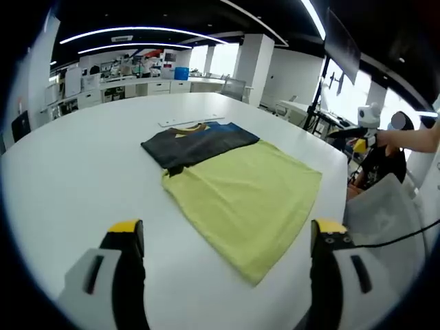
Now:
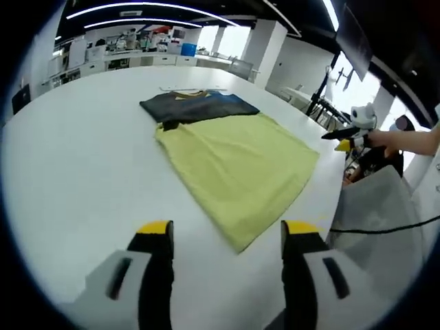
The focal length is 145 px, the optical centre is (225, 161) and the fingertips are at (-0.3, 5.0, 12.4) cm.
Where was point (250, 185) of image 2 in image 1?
[259, 223]
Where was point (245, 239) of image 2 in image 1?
[260, 274]
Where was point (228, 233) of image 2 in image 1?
[244, 272]
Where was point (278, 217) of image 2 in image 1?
[286, 249]
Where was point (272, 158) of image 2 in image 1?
[277, 190]
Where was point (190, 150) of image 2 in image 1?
[197, 196]
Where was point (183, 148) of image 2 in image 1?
[191, 194]
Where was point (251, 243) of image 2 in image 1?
[265, 275]
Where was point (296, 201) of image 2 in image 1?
[302, 229]
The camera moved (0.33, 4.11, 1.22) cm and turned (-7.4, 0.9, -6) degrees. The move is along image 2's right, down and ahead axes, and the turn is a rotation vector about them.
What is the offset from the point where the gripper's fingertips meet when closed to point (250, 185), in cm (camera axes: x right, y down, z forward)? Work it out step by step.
In image 1: (259, 223)
Lens distortion: too large to triangulate
Depth ≈ 21.6 cm
Right of the camera = (x − centre x) × depth ÷ focal length = (250 − 225) × 21.6 ÷ 145 = 3.7 cm
Down from the camera = (y − centre y) × depth ÷ focal length = (185 − 161) × 21.6 ÷ 145 = 3.6 cm
Offset = (right, down, depth) − fingertips = (3.7, 3.6, 21.6) − (-0.3, 5.0, 12.4) = (4.0, -1.4, 9.2) cm
Would closing now pinch that exact spot? no
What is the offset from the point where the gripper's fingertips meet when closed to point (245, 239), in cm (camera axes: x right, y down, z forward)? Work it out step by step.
In image 1: (260, 274)
Lens distortion: too large to triangulate
Depth ≈ 15.1 cm
Right of the camera ≈ 2.3 cm
Down from the camera ≈ 9.2 cm
Offset = (right, down, depth) − fingertips = (2.3, 9.2, 15.1) − (-0.3, 5.0, 12.4) = (2.6, 4.2, 2.7) cm
Would closing now pinch that exact spot? no
